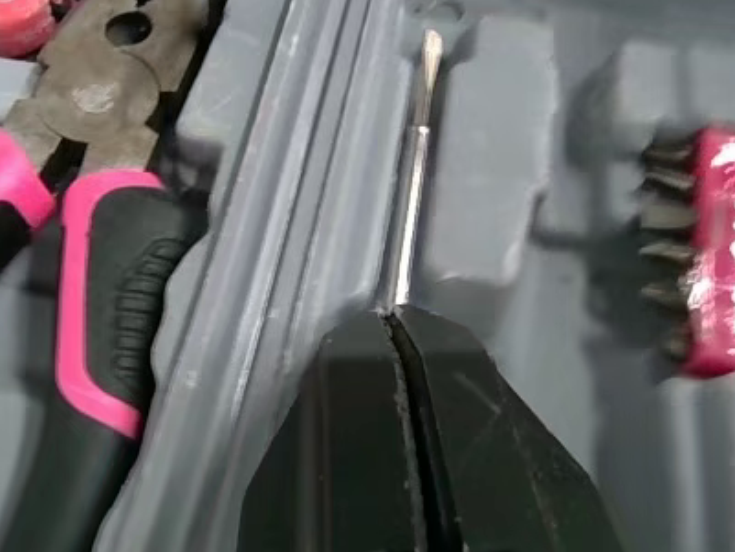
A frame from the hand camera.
Between the thin metal screwdriver located at (415, 171) and the surface at (52, 470), what's closest to the camera?
the surface at (52, 470)
If I'm looking through this camera, how far away is the surface at (263, 329) (mm)? No need to be exact.
99 mm
which is nearer, the surface at (435, 490) or the surface at (468, 287)
the surface at (435, 490)
i need the depth for the surface at (43, 343)
In mm, please. No need to be exact.
102 mm
